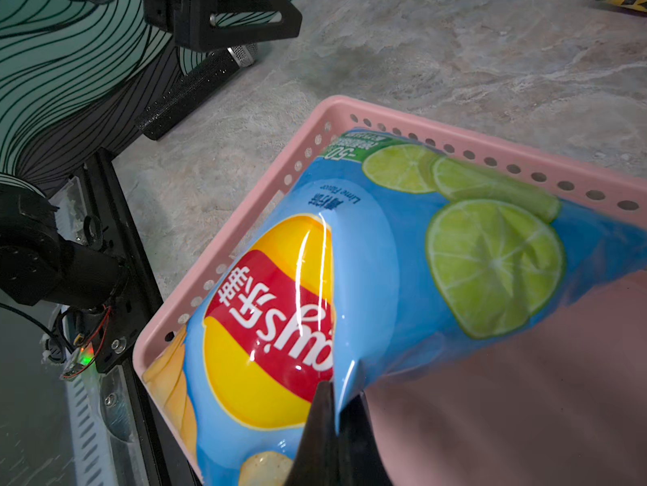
Operator: Between the point at (14,106) and the point at (86,143), what's closest to the camera? Return JSON.
Robot: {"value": "point at (14,106)"}
Operator: Between the point at (328,238) and the point at (94,83), what's closest to the camera? Return JSON.
Robot: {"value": "point at (328,238)"}
Operator: Between the point at (99,227) and the point at (146,30), what's closest to the camera? Return JSON.
Robot: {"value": "point at (99,227)"}
